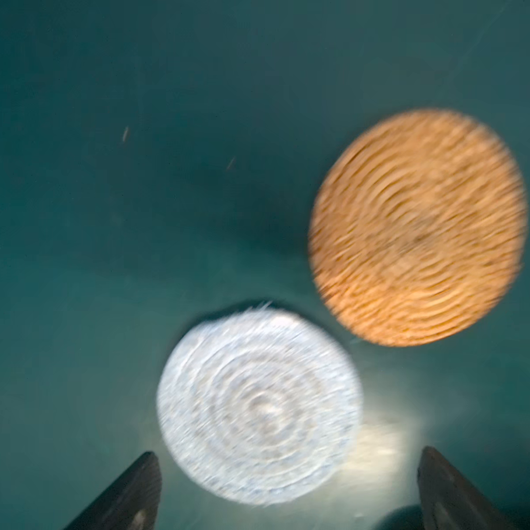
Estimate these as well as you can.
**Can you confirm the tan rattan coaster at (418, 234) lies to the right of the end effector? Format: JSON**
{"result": true}

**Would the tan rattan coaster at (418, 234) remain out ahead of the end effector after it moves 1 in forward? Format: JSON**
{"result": true}

